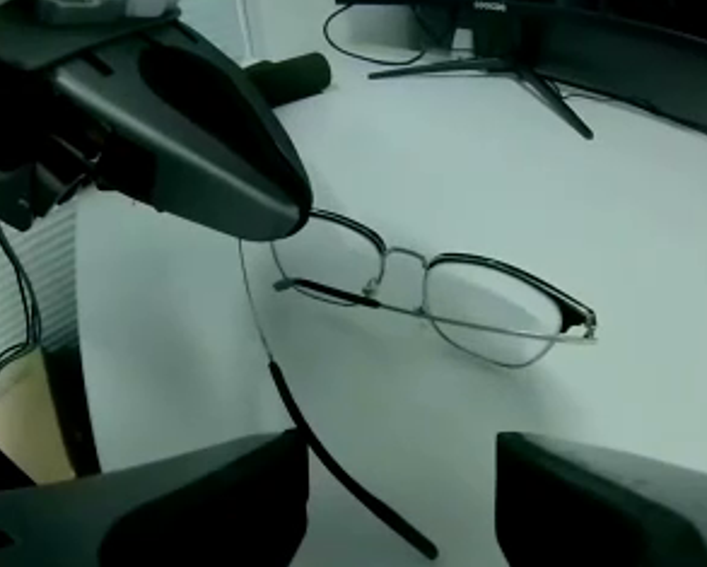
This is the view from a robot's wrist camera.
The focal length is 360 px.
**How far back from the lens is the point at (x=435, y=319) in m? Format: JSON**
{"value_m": 0.18}

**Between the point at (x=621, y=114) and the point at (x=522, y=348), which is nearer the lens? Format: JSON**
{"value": "point at (x=522, y=348)"}

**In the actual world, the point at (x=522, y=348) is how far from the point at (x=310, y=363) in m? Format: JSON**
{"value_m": 0.10}

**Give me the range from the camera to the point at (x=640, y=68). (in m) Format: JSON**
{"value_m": 0.33}

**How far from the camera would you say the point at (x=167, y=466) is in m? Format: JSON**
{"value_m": 0.07}

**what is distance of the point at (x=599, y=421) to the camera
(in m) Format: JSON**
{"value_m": 0.13}

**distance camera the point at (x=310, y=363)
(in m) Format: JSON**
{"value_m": 0.18}

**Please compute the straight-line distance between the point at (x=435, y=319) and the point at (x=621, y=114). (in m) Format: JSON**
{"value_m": 0.40}

